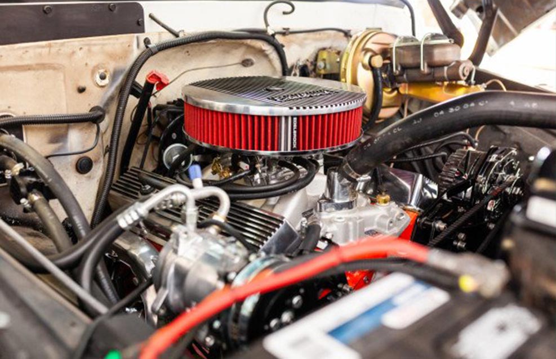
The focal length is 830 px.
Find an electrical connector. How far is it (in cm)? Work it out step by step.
Position in the image: (472, 271)
Edges: (428, 255), (505, 283)
Size in pixels = sqrt((505 - 428)^2 + (283 - 255)^2) = 82 px
Actual size: about 9.8 cm
Distance = focal length * actual size / size in pixels = 830 * 9.8 / 82 = 99.2 cm
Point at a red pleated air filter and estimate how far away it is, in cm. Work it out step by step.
Position in the image: (272, 113)
Edges: (185, 113), (360, 115)
Size in pixels = sqrt((360 - 185)^2 + (115 - 113)^2) = 175 px
Actual size: about 31.3 cm
Distance = focal length * actual size / size in pixels = 830 * 31.3 / 175 = 148.5 cm
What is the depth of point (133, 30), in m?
1.693
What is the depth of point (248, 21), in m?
2.064
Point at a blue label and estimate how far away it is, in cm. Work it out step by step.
Position in the image: (373, 316)
Edges: (336, 339), (425, 283)
Size in pixels = sqrt((425 - 336)^2 + (339 - 283)^2) = 105 px
Actual size: about 12.6 cm
Distance = focal length * actual size / size in pixels = 830 * 12.6 / 105 = 99.6 cm
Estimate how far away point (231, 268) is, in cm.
113.1
